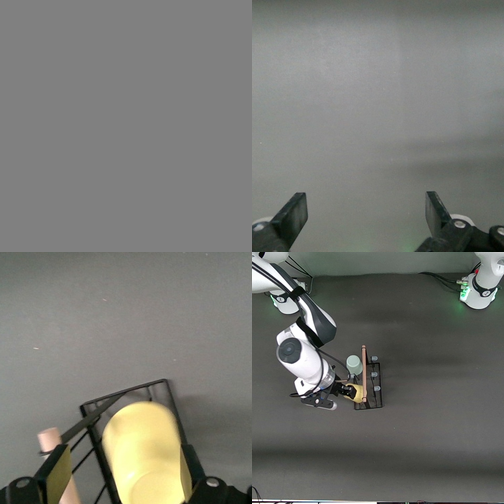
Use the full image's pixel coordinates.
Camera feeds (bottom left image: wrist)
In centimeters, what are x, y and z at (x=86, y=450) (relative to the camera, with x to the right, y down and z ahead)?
(-5.9, 10.8, 39.8)

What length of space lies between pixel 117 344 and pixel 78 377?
0.251ft

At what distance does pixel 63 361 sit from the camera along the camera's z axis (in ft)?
1.259

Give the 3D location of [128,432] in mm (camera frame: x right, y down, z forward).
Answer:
(3, 47, 227)

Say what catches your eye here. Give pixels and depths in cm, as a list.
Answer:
- small yellow plastic cup (144, 460): 20.4 cm

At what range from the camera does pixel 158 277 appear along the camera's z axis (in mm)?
323

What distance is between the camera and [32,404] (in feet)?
1.353

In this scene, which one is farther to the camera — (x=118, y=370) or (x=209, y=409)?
(x=118, y=370)

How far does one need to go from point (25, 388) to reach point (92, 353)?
0.128m

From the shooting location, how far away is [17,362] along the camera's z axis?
0.407 meters

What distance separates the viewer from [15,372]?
41.1 cm

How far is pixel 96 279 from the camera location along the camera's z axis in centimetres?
34.7

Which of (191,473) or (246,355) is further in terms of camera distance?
(246,355)

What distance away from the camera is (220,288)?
30.5 cm

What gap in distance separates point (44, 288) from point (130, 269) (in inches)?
5.03

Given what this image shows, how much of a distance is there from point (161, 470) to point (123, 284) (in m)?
0.240

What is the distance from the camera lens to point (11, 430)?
1.423 feet

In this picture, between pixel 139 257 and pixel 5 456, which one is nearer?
pixel 139 257
